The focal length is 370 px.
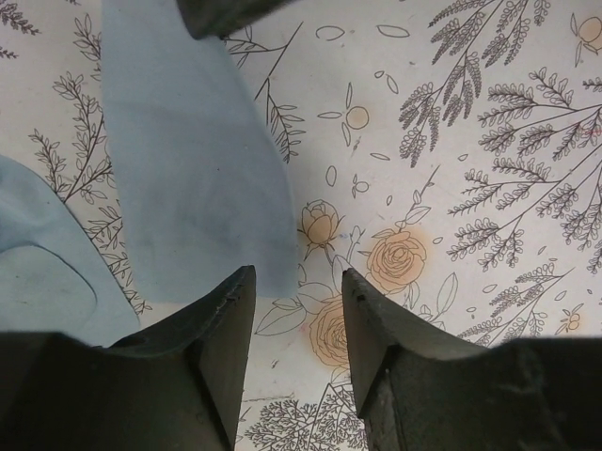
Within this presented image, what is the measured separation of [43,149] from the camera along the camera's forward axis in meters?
0.144

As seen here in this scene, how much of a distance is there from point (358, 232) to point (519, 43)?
100 mm

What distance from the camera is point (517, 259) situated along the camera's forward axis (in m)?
0.170

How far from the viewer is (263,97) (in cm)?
14.5

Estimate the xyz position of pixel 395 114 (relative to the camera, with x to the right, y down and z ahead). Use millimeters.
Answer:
(38, -47, 150)

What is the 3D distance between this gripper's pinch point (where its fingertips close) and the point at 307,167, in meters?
0.045

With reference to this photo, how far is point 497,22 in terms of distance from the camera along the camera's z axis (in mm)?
143

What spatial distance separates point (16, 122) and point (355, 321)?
14.8 cm

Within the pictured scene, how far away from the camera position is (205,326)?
0.085m

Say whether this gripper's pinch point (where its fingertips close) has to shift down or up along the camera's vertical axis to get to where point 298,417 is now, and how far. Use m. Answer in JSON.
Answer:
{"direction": "down", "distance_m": 0.076}

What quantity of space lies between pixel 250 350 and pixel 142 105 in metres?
0.117

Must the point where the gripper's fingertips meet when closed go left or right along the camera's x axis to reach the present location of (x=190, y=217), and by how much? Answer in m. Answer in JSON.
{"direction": "left", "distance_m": 0.045}

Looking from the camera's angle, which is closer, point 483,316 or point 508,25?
point 508,25

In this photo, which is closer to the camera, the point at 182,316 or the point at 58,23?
the point at 182,316

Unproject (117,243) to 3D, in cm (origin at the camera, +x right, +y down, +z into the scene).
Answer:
(-7.9, 0.6, 15.6)

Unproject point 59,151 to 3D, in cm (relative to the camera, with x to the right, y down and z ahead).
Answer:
(-9.7, -3.1, 14.5)

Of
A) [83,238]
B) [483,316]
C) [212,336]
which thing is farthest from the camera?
[483,316]

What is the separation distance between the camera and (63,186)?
148 millimetres

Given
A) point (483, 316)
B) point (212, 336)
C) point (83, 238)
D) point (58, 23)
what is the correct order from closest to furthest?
1. point (212, 336)
2. point (58, 23)
3. point (83, 238)
4. point (483, 316)

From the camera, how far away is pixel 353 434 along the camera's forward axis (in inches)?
7.47

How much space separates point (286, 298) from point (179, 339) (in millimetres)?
95

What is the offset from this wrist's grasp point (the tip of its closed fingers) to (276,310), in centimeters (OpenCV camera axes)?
(-1.0, 1.8, 1.9)

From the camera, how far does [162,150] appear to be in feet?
0.484

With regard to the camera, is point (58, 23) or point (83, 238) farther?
point (83, 238)

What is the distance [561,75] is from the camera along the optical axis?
15.0 cm

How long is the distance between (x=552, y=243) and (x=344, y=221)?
99 mm

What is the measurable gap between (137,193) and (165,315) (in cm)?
5.6
